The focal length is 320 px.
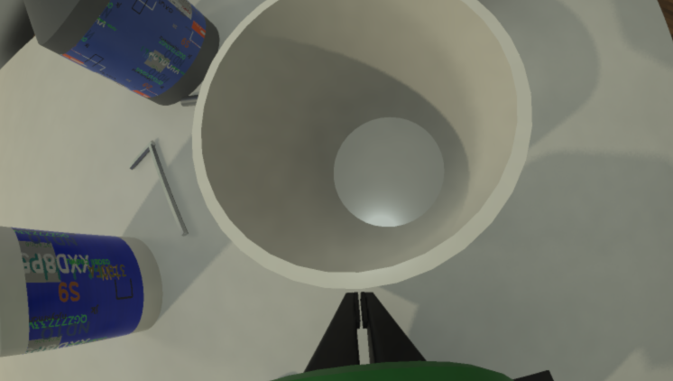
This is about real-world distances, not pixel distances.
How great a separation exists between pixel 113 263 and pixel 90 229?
0.298ft

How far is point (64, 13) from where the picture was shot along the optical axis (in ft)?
0.279

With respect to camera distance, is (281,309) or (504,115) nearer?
(504,115)

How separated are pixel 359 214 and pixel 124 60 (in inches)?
5.42

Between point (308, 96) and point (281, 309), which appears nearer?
point (308, 96)

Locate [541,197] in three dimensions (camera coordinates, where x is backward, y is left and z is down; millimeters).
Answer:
(-113, -85, 3)

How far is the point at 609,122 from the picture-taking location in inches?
4.20

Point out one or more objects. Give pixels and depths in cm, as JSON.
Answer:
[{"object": "bottle", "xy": [50, 289], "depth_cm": 9.2}, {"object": "cup", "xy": [361, 128], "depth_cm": 13.6}, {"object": "hex key", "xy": [163, 182], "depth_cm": 16.5}]

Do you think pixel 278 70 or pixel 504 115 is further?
pixel 278 70

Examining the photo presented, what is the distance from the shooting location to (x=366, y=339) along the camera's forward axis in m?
0.125

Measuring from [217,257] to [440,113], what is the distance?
0.123 meters

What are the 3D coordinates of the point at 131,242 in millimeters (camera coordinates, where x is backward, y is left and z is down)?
(-159, 121, 30)

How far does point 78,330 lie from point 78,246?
4.1 centimetres

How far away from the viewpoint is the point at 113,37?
0.111 metres

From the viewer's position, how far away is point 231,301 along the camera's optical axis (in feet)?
0.478

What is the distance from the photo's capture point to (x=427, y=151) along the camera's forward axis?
12.6 cm

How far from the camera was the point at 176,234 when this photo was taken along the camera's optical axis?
0.531 ft

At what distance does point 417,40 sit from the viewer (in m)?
0.082
